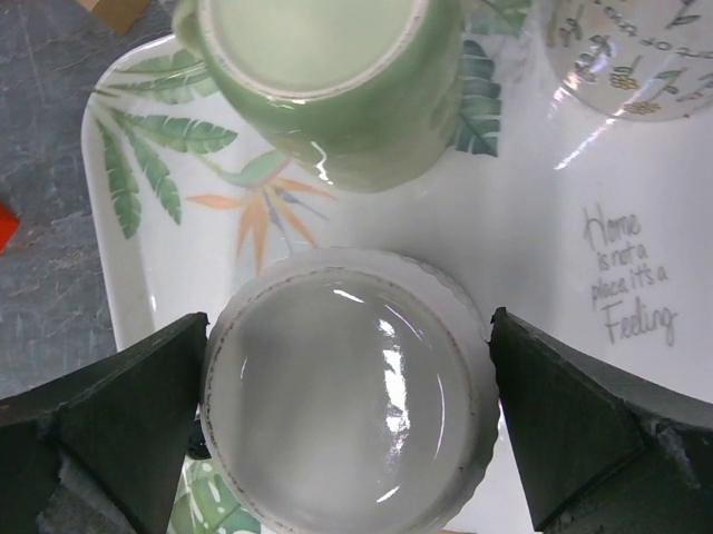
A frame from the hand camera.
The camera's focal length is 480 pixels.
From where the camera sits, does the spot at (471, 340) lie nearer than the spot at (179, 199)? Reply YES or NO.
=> YES
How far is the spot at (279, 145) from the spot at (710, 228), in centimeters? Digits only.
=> 17.7
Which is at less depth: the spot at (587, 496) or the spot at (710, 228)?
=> spot at (587, 496)
